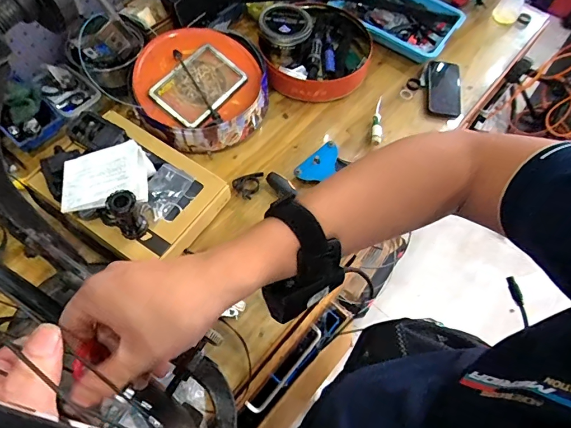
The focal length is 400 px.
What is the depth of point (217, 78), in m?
0.810
